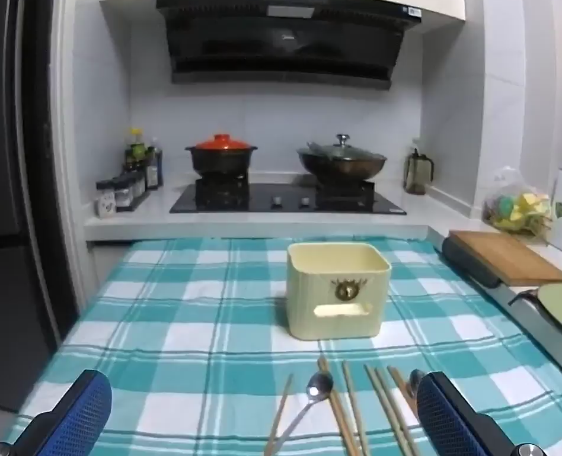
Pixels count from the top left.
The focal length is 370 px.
Q1. What depth does the camera see the spot at pixel (348, 351) at?
A. 0.56 meters
B. 0.36 meters
A1. A

Q2. Camera distance of the spot at pixel (433, 48)?
A. 5.51 meters
B. 1.34 meters
C. 2.71 meters
D. 11.19 meters
A2. B

Q3. From the camera's point of view, is the spot at pixel (509, 129) or the spot at pixel (47, 93) farther away?
A. the spot at pixel (47, 93)
B. the spot at pixel (509, 129)
A3. B

Q4. For the spot at pixel (392, 208) and the spot at pixel (211, 233), which is farther from the camera?
A. the spot at pixel (211, 233)
B. the spot at pixel (392, 208)
A4. B

